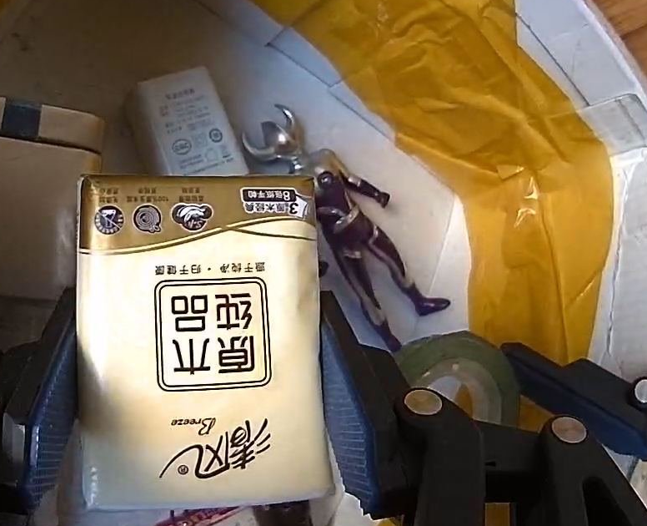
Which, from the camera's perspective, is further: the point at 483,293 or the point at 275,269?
the point at 483,293

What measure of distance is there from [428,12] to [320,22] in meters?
0.045

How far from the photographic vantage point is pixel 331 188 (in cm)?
19.9

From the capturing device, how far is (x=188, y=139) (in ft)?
0.532

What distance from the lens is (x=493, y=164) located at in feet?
0.741

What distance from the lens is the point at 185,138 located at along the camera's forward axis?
16.1cm

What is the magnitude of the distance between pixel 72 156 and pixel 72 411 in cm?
6.5

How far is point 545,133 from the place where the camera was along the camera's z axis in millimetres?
191

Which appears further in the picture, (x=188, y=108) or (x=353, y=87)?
(x=353, y=87)

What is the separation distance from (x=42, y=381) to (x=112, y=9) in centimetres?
14.9

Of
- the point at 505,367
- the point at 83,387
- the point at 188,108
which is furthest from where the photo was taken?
the point at 188,108

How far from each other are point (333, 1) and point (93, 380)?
14.7 cm

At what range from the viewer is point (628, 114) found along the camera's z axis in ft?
0.530

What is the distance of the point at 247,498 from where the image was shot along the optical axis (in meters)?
0.098

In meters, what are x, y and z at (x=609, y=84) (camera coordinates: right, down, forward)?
(0.105, -0.055, 0.155)

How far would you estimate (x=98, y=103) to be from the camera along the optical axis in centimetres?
16.3

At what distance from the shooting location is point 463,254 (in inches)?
9.66

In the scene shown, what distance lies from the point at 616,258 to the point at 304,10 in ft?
0.493

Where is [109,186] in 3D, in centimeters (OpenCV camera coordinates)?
(-4.4, -1.5, 9.9)

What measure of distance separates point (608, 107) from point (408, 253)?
111 mm

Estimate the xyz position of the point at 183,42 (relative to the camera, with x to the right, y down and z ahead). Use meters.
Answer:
(-0.053, -0.085, 0.181)

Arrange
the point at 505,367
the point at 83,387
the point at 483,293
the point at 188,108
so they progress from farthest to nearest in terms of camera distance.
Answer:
the point at 483,293
the point at 188,108
the point at 505,367
the point at 83,387

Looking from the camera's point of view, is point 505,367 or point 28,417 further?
point 505,367
